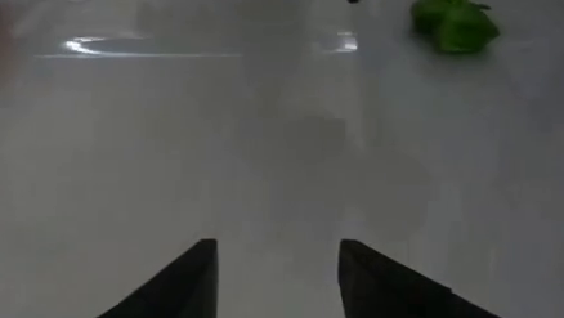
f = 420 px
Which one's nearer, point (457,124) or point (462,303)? point (462,303)
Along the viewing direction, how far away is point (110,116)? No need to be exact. 261 mm
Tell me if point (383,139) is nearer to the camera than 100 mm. no
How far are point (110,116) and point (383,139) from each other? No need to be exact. 168 mm
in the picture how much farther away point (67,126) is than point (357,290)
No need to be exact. 163 mm
